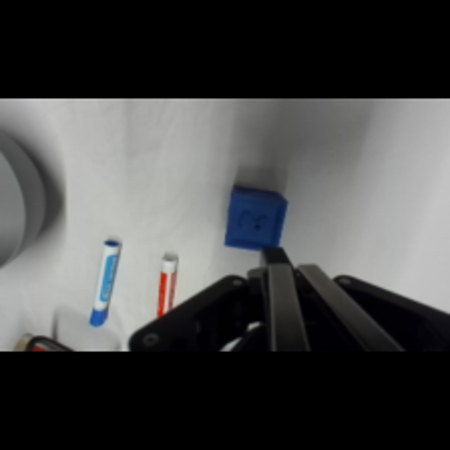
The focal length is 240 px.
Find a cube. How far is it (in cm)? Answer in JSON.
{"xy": [256, 215], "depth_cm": 23.0}
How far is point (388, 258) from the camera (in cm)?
28.4
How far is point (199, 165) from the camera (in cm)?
26.9
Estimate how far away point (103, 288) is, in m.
0.301
